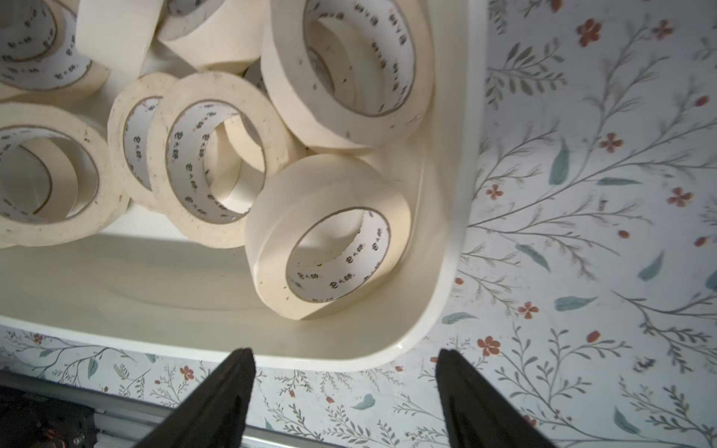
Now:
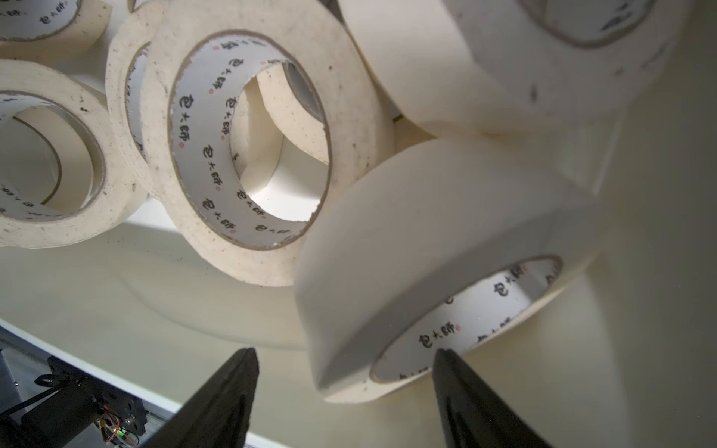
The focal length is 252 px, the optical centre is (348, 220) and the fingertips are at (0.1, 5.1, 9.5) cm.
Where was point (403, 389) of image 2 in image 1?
[322, 314]
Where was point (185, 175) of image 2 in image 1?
[174, 180]
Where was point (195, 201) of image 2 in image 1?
[180, 196]
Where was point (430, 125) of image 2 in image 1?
[316, 148]
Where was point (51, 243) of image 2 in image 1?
[46, 242]
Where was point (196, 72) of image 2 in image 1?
[187, 119]
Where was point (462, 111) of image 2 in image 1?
[325, 141]
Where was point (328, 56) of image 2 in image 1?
[262, 115]
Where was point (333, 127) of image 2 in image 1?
[266, 149]
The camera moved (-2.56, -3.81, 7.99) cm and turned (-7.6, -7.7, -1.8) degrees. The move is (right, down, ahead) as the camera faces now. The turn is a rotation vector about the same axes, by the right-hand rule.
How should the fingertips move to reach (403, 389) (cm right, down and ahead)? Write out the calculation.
Same point in image 1: (322, 314)
Lens distortion: small
Corrected for the turn = (322, 314) rotated by (7.6, 7.7, 1.8) degrees = (354, 277)
Parallax in y = 277 - 389 = -112 px
Pixels from centre = 277 - 220 = 57 px
Depth = (focal length · move down - pixels from centre · move ahead) / parallax = (252 · (-3.81) - 57 · 7.99) / (-112) = (-960.12 - 455.43) / (-112) = -1415.55 / (-112) = 12.6 cm
Right of the camera ≈ 2.8 cm
Down from the camera ≈ 7.9 cm
Offset = (right, down, depth) - fingertips = (2.8, 7.9, 12.6) - (0.1, 5.1, 9.5) = (2.7, 2.8, 3.1) cm
Would the fingertips close on that exact spot? no
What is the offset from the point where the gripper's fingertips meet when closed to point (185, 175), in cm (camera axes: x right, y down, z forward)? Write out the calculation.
Same point in image 1: (174, 180)
Lens distortion: small
Corrected for the turn = (174, 180) rotated by (7.6, 7.7, 1.8) degrees = (217, 145)
Parallax in x = 217 - 185 = 32 px
Pixels from centre = 217 - 348 = -131 px
Depth = (focal length · move right - pixels from centre · move ahead) / parallax = (252 · (-2.56) - (-131) · 7.99) / 32 = (-645.12 - (-1046.69)) / 32 = 401.57 / 32 = 12.5 cm
Right of the camera ≈ -8.1 cm
Down from the camera ≈ -2.1 cm
Offset = (right, down, depth) - fingertips = (-8.1, -2.1, 12.5) - (0.1, 5.1, 9.5) = (-8.2, -7.2, 3.0) cm
Would the fingertips close on that exact spot? no
